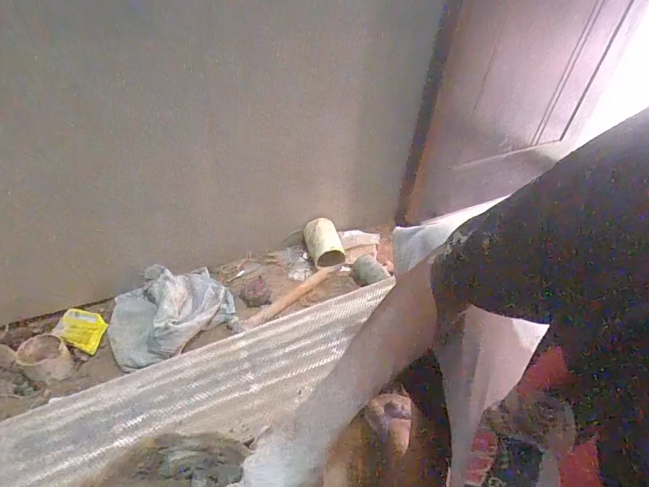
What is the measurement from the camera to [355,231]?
3.897 feet

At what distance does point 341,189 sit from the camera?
1084mm

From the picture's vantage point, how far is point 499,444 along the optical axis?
0.345 metres

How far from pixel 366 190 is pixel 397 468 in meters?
0.717

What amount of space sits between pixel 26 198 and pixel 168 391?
0.523 m

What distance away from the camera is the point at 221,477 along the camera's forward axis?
541 millimetres

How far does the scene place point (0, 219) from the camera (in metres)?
0.830

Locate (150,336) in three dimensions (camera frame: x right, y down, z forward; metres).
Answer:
(-0.370, 0.197, 0.807)

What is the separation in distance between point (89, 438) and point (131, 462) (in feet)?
0.774

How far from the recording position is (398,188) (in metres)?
1.150

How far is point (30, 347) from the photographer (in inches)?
34.00

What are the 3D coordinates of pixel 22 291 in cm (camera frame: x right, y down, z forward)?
(-74.1, 11.9, 93.2)

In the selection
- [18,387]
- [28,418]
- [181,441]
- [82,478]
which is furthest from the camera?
[18,387]

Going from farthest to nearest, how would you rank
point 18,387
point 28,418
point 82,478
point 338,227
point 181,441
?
point 338,227 → point 18,387 → point 28,418 → point 82,478 → point 181,441

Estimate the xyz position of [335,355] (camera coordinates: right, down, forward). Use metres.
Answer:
(0.022, 0.232, 0.787)

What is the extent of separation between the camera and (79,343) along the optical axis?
2.928 ft

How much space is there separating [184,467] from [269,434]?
215mm

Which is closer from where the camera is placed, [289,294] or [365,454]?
[365,454]

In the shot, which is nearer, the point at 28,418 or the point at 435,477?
the point at 435,477

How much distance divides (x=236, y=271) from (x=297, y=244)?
0.198m

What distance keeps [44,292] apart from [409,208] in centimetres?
105.7

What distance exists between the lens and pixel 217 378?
0.773 meters

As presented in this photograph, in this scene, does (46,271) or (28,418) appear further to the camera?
(46,271)
